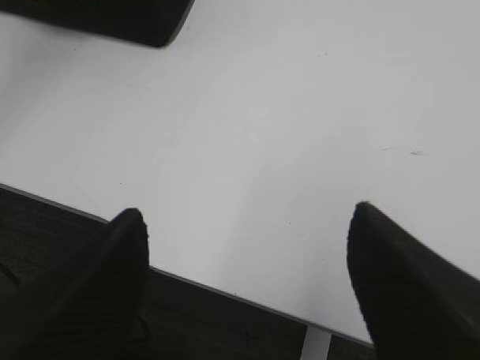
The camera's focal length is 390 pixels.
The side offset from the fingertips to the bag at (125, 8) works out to 0.119 meters left.
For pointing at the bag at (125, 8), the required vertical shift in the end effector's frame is up.
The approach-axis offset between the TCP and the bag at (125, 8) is 0.324 meters.
